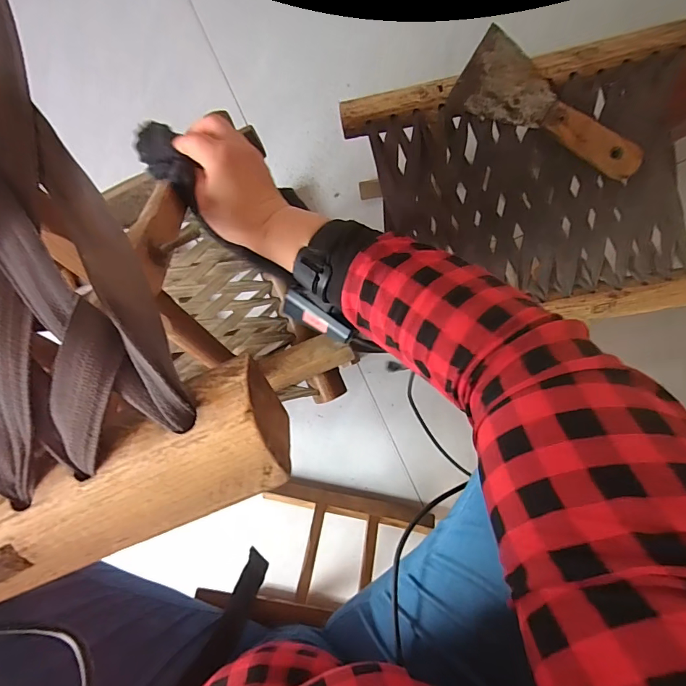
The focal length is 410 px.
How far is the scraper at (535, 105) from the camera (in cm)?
37.5
